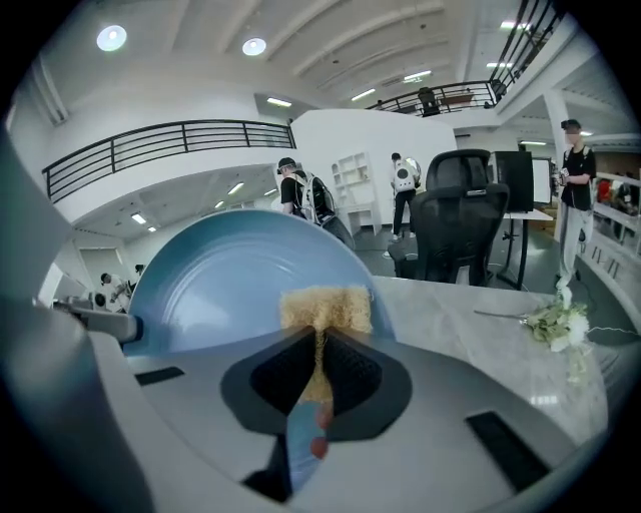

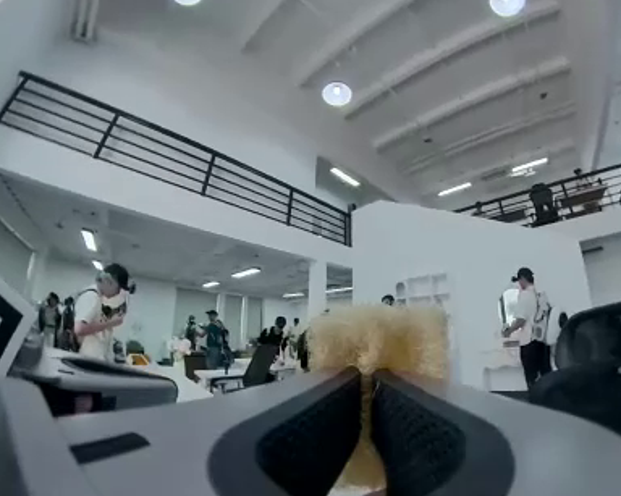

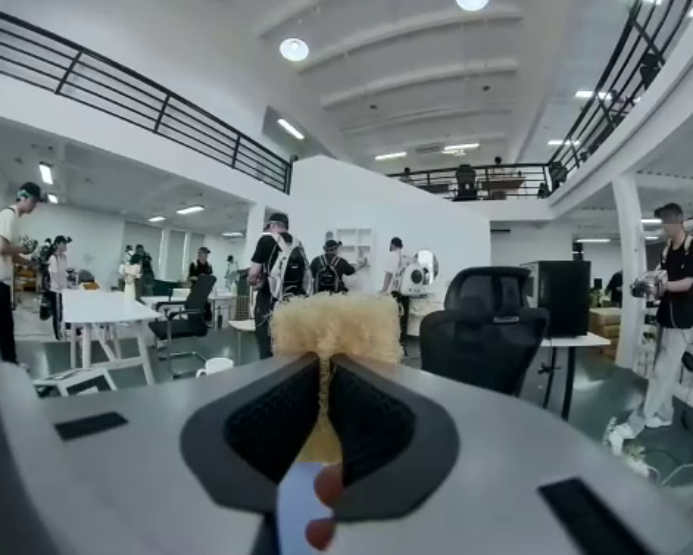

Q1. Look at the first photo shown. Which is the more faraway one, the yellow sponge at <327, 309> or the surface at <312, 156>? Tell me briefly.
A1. the surface at <312, 156>

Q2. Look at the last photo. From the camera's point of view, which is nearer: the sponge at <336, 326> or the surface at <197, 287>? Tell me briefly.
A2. The sponge at <336, 326>, it seems.

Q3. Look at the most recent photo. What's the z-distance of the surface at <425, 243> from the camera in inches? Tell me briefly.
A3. About 134.9 inches from the camera.

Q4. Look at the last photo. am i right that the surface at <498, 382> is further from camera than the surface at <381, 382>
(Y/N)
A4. Y

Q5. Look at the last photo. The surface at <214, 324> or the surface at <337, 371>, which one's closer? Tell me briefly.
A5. That would be the surface at <337, 371>.

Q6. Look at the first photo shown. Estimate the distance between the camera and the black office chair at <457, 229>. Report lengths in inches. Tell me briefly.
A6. Looks like 19.8 inches.

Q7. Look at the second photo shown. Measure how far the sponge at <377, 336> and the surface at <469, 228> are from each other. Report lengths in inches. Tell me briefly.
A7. 149.1 inches or so.

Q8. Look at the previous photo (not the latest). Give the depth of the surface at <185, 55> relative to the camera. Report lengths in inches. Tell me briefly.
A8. Roughly 131.7 inches from the viewpoint.

